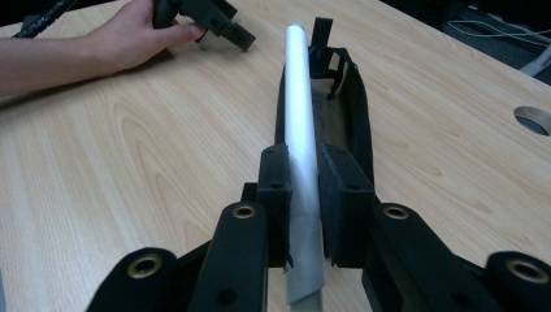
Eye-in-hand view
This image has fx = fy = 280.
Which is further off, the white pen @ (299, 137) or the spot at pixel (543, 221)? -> the spot at pixel (543, 221)
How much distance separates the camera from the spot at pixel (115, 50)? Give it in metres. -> about 0.318 metres
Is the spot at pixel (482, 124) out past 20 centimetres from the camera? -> yes
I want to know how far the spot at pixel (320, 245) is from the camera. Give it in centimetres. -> about 9.5 centimetres
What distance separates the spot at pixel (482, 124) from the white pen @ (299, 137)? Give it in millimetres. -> about 304 millimetres
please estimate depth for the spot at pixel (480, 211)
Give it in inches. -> about 10.0 inches
